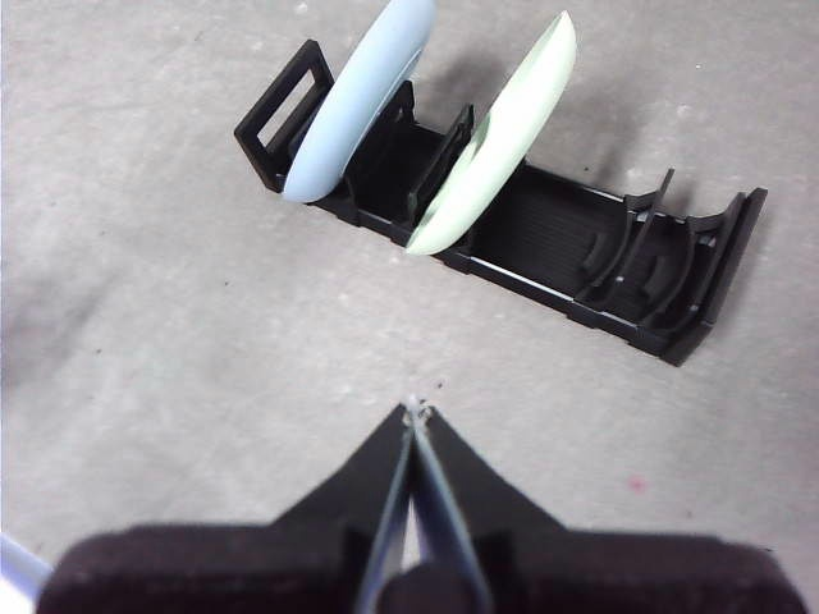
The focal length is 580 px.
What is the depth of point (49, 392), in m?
0.493
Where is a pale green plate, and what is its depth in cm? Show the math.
Pixel: (499, 134)
Opposite edges: (428, 253), (574, 29)
Size in the image = √((574 − 428)² + (253 − 29)²) = 267 px
Actual size ≈ 16.4 cm
Distance = focal length × actual size ÷ size in the image = 580 × 16.4 ÷ 267 = 35.6 cm
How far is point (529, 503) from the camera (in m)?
0.086
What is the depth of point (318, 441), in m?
0.450
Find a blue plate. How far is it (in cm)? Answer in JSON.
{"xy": [360, 96], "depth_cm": 38.3}
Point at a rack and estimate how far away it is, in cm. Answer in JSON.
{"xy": [550, 256], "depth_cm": 48.2}
